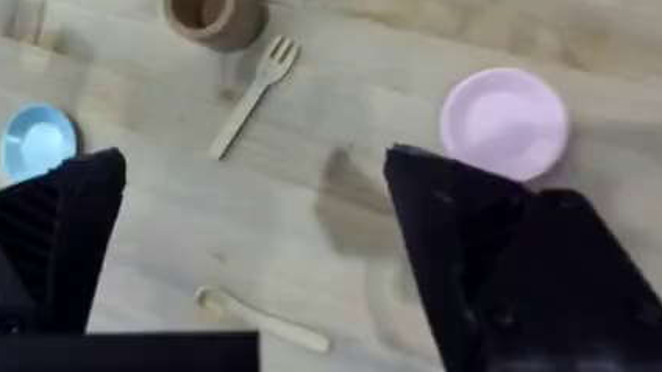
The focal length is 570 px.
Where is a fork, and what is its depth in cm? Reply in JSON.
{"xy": [255, 96], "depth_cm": 45.8}
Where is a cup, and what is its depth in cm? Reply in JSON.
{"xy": [205, 7], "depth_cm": 46.8}
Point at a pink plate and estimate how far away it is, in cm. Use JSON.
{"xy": [503, 121], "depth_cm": 39.4}
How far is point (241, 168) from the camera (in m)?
0.460
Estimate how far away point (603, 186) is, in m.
0.376
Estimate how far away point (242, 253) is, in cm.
45.4
